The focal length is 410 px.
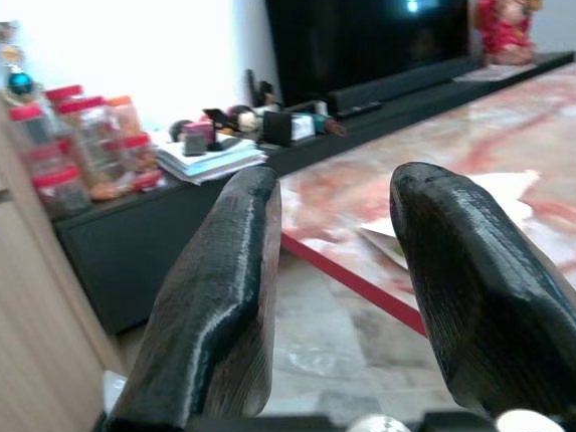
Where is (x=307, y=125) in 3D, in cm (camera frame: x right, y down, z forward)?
(5.6, -27.4, 122.3)

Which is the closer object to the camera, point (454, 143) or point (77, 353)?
point (454, 143)

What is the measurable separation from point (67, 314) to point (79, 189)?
29.9cm

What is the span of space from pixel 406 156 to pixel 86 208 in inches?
31.24

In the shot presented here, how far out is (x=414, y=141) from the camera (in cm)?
56.0

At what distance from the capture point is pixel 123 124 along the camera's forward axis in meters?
1.094

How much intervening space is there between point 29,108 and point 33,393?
2.022ft

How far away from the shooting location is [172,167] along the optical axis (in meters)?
1.105

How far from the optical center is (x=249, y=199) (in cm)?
7.3

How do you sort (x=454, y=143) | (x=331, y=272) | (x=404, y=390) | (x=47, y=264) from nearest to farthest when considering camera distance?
(x=331, y=272) < (x=454, y=143) < (x=47, y=264) < (x=404, y=390)

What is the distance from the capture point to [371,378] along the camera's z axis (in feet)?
3.416

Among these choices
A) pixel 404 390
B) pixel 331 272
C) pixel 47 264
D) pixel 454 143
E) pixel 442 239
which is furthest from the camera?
pixel 404 390

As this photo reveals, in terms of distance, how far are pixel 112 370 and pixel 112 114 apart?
621 mm

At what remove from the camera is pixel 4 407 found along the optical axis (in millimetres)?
853

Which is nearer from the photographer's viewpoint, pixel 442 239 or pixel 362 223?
pixel 442 239

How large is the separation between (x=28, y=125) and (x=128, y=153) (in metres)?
0.235

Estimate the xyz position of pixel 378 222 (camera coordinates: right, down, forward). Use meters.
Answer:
(0.078, 0.005, 0.353)

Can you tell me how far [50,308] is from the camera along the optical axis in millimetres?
842

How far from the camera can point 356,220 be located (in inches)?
14.92

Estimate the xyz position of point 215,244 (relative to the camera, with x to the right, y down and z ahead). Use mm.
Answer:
(-11, 4, 62)

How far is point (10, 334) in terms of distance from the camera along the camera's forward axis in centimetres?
82.1

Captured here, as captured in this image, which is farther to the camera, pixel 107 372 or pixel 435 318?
pixel 107 372

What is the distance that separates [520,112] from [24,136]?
38.67 inches
